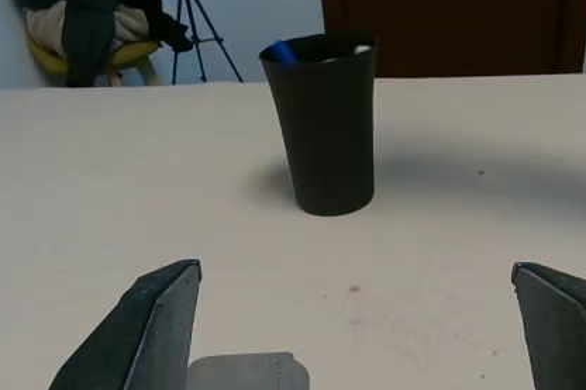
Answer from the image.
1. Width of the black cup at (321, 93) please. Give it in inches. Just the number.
2.5
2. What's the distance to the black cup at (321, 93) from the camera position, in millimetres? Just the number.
352
